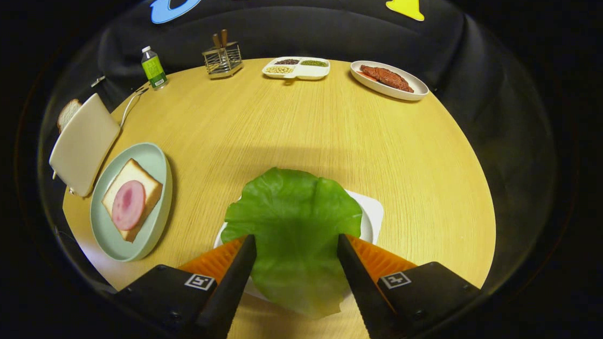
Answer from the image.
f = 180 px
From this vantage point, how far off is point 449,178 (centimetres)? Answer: 20
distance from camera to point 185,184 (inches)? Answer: 7
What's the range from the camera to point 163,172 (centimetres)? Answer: 18
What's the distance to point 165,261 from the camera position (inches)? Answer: 5
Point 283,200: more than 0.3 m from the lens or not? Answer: no
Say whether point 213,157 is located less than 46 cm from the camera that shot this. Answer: yes
